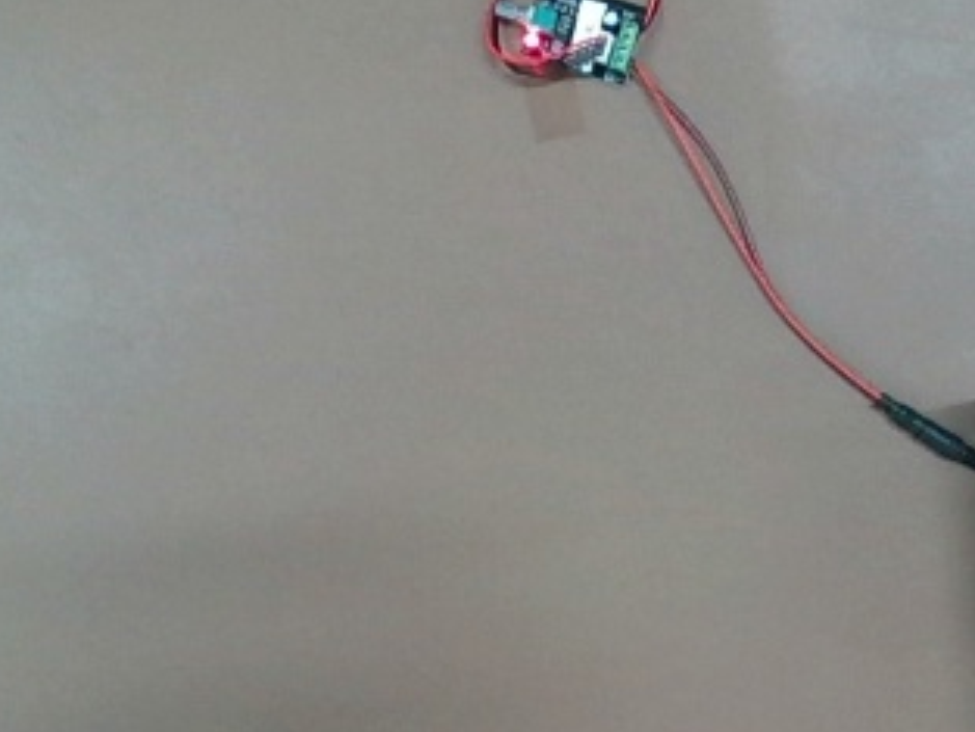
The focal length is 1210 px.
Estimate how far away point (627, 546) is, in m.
0.585
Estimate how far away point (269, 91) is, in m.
0.559
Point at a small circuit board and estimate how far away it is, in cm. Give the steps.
Location: (587, 29)
Edges: (504, 6), (634, 49)
Size in the image = sqrt((634 - 504)**2 + (49 - 6)**2) = 137 px
Real size ~ 6.1 cm
Depth = focal length * real size / size in the image = 1210 * 6.1 / 137 = 53.9 cm
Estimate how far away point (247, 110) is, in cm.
56.1
